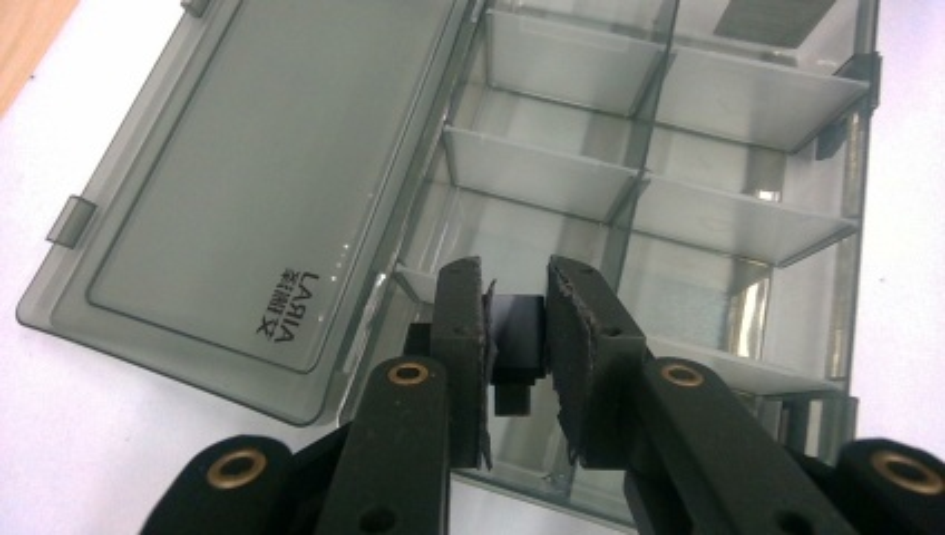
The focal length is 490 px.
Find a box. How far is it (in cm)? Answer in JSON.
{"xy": [716, 212], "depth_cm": 15.5}
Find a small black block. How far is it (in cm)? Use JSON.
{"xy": [513, 344], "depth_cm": 8.8}
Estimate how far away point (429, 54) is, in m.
0.210
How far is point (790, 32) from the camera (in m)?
0.192
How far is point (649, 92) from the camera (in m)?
0.175
